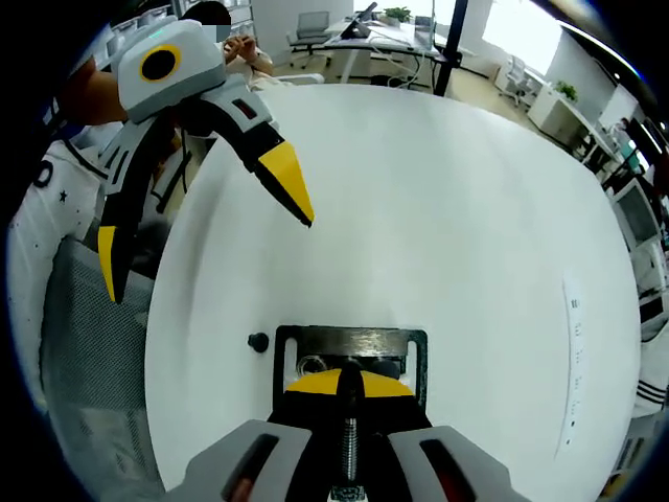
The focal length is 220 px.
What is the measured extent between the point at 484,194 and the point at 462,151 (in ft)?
0.309

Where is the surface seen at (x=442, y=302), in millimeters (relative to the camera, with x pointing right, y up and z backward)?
(100, -39, -208)

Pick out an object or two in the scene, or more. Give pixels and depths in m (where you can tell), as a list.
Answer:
- dark metal vise (348, 340): 0.153 m
- white power strip (576, 357)

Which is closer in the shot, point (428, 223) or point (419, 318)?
point (419, 318)

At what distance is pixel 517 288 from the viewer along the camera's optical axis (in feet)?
0.701

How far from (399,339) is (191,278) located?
22.9cm

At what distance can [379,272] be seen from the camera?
0.220 metres

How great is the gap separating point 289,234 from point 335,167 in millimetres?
113

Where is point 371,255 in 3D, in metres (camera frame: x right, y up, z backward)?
(0.028, 0.009, -0.226)

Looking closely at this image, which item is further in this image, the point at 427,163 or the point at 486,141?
the point at 486,141

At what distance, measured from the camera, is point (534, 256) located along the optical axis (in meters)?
0.230

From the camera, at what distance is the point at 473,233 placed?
0.785 feet

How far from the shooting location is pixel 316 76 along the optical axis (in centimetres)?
76.7

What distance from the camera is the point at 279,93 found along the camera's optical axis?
1.221 ft

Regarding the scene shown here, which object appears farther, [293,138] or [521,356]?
[293,138]

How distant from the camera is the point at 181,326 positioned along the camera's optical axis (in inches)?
7.59

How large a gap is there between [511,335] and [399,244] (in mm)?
172

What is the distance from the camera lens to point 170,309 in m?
0.199
